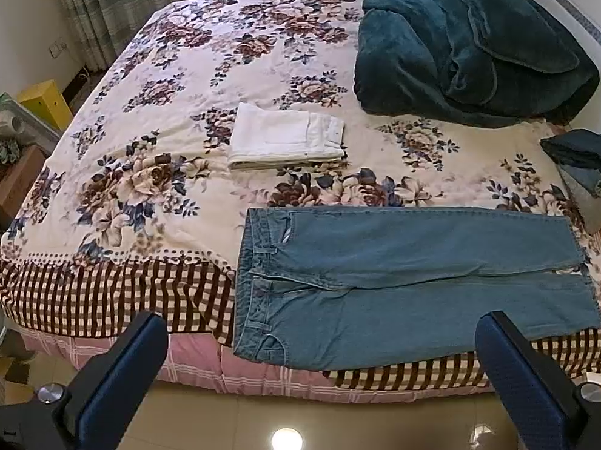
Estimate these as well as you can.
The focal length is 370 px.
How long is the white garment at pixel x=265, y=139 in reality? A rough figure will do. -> About 0.32 m.
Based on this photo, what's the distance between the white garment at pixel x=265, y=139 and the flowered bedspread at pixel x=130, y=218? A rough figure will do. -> It comes to 0.43 m.
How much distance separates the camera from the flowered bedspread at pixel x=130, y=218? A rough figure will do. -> I'd estimate 0.89 m.
